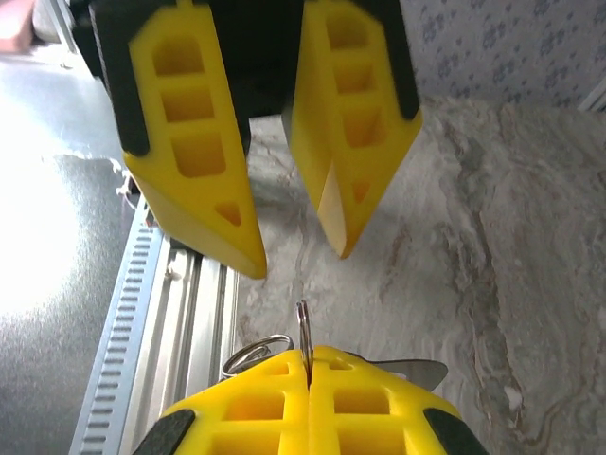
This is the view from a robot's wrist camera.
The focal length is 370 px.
From where the picture was taken, the surface at [583, 26] is about 0.654 m away.
Of the surface at [503, 296] and the surface at [122, 310], the more remote from the camera is the surface at [503, 296].
Weighing the surface at [329, 87] against the surface at [471, 110] for camera distance, the nearer is the surface at [329, 87].
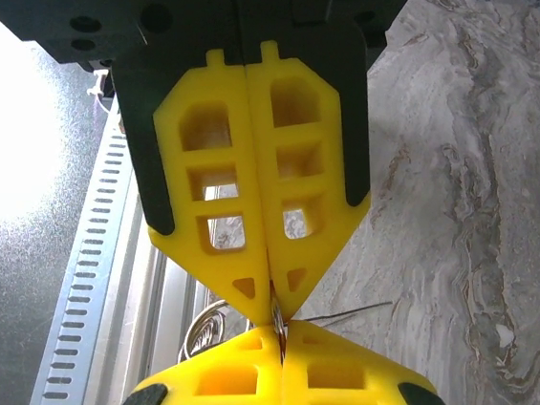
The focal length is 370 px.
From where the picture was taken, the surface at [521, 223] is about 0.418 m away.
Of the surface at [342, 204] and the surface at [475, 202], the more remote from the camera is the surface at [475, 202].
Weighing the surface at [471, 202] against the surface at [177, 231] for camera distance, the nearer is the surface at [177, 231].
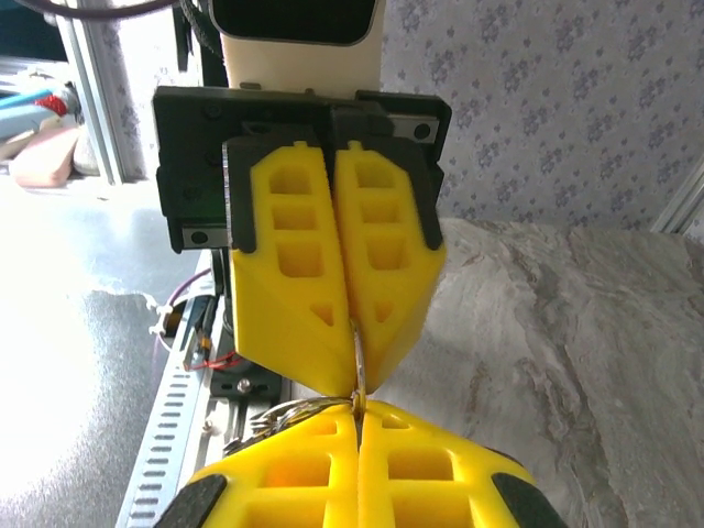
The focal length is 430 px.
From where the picture was taken, the surface at [688, 267] is about 0.709 m away.
Of the surface at [165, 65] and the surface at [206, 235], the more remote from the camera is the surface at [165, 65].
Weighing the surface at [635, 116] against the surface at [386, 397] for camera distance, the nearer is the surface at [386, 397].
